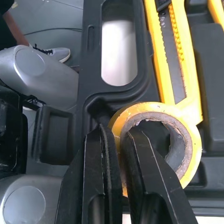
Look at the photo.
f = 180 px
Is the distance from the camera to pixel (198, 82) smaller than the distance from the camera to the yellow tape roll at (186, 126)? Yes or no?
no
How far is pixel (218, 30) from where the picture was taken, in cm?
14.0
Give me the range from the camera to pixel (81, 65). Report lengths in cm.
13.5
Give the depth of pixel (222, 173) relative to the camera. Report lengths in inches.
4.4
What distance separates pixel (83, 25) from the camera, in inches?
5.8
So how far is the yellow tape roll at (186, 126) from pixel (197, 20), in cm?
10.8
